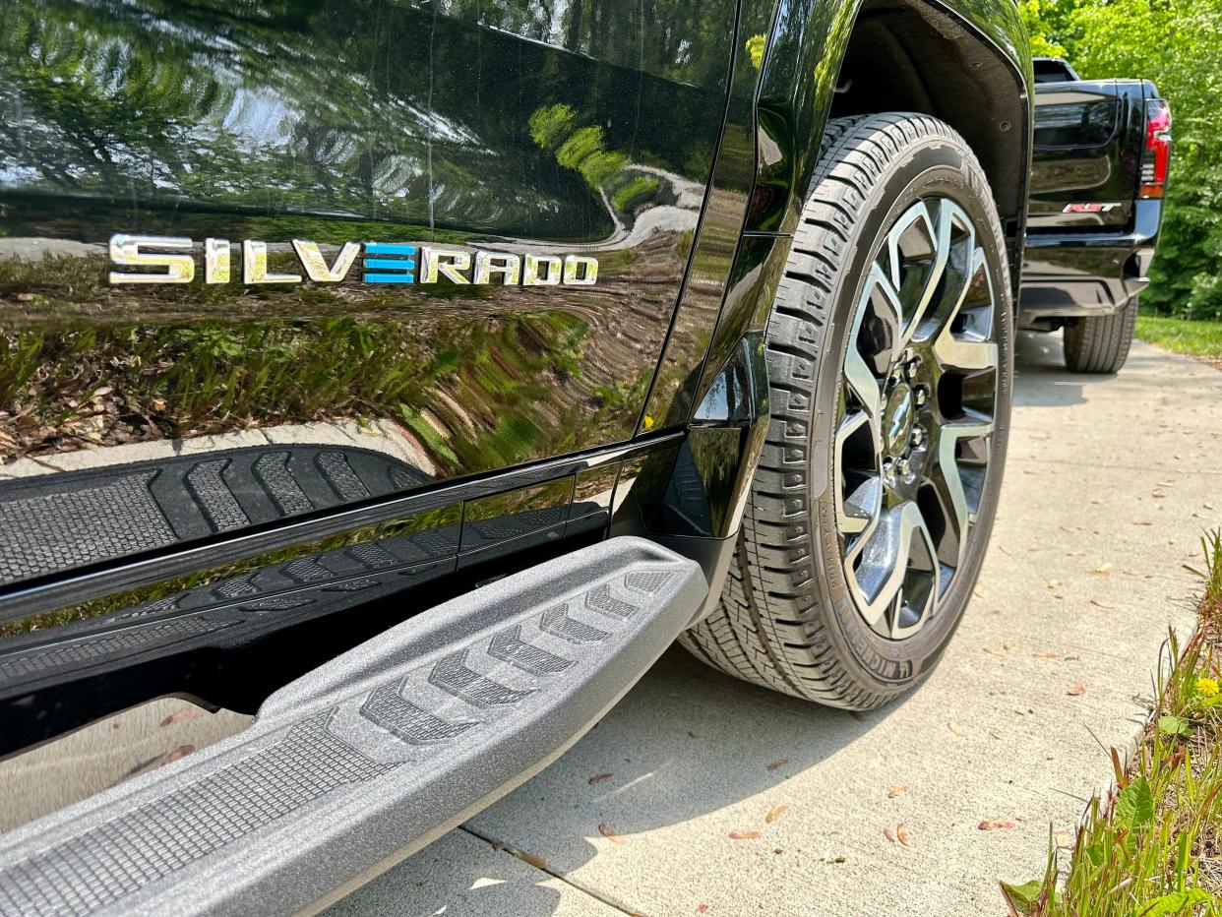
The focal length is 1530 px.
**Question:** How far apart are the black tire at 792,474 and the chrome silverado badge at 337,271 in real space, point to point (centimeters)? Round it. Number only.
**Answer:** 89

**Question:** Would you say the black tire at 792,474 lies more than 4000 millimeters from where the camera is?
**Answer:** Nope.

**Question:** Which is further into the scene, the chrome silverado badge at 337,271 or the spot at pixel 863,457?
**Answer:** spot at pixel 863,457

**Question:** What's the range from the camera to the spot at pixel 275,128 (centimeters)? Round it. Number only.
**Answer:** 172

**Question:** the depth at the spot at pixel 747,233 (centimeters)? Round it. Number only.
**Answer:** 225

